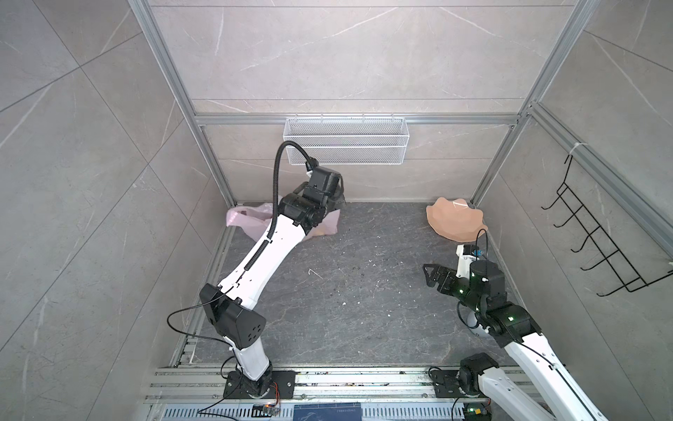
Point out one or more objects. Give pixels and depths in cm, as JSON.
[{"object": "black wire hook rack", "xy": [610, 252], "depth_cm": 64.7}]
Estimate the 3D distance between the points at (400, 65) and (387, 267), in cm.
70.2
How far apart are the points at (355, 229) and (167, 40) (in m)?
0.89
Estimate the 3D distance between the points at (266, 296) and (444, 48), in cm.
100.6
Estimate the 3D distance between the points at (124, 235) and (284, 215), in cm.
48.0
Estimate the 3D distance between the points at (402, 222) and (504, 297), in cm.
62.7
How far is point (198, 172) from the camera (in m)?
0.99
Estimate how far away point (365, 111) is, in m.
0.93
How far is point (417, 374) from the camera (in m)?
0.77
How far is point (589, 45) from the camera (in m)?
0.71
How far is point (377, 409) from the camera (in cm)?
71.7
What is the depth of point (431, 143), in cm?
103.0
